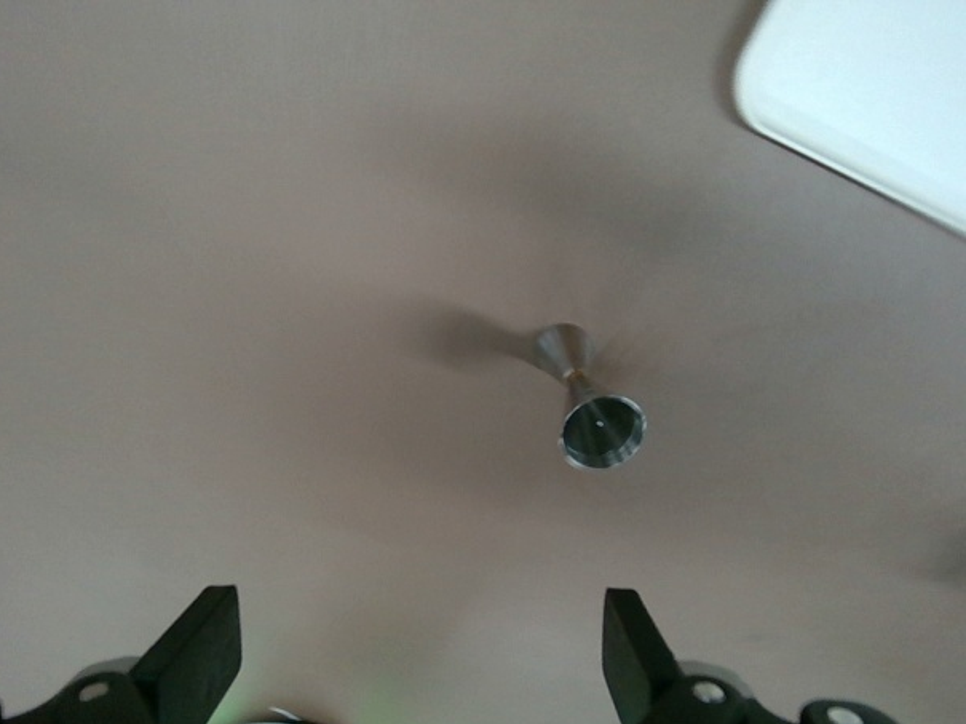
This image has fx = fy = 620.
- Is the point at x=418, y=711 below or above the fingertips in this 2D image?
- below
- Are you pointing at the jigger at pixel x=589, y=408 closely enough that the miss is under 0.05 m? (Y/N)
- N
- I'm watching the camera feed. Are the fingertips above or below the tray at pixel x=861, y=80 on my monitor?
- below
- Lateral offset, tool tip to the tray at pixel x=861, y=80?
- 24.9 cm to the right
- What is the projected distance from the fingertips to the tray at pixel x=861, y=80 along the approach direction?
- 22.3 cm
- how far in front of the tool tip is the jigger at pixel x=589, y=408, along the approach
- 18.0 cm
